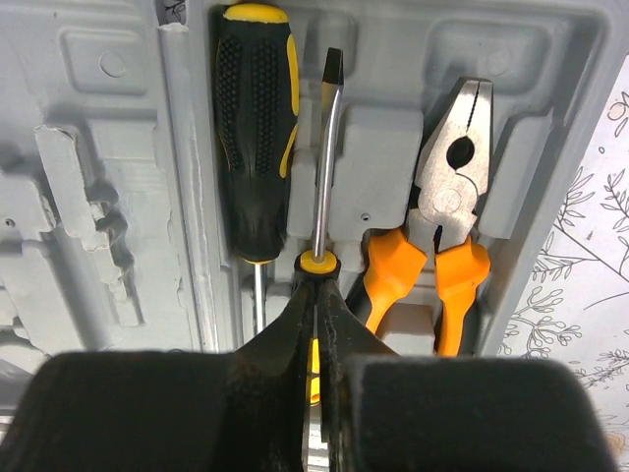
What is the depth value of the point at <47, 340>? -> 17.7 centimetres
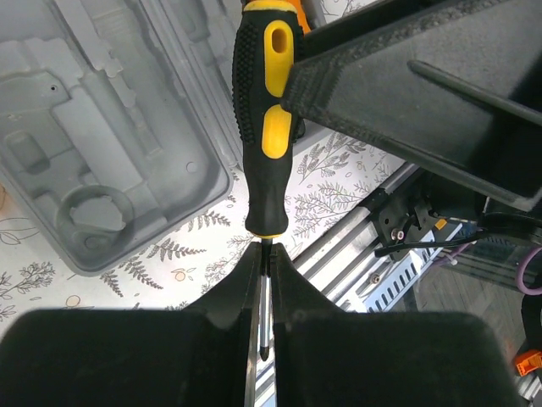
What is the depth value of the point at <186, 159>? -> 24.1 centimetres
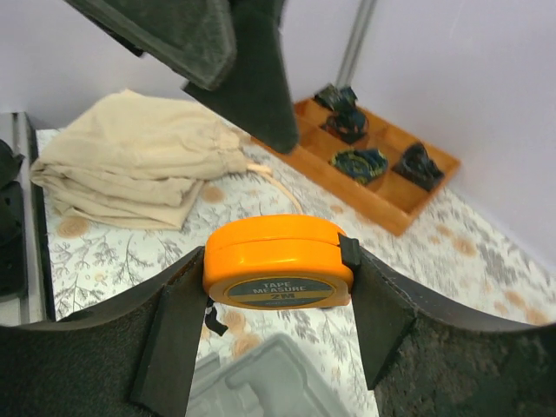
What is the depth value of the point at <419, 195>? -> 58.8 centimetres
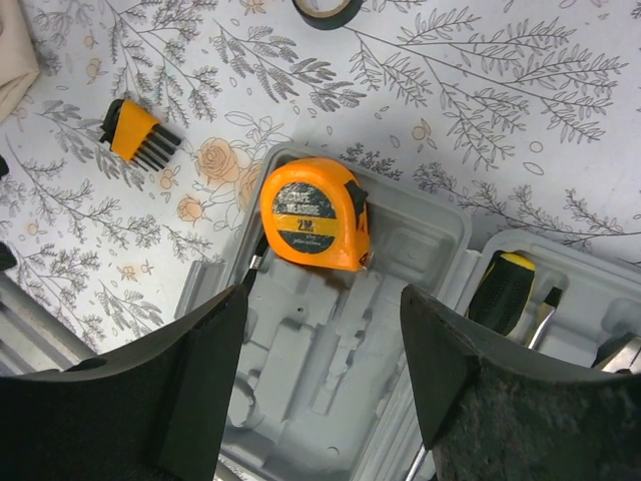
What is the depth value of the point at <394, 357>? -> 23.1 centimetres
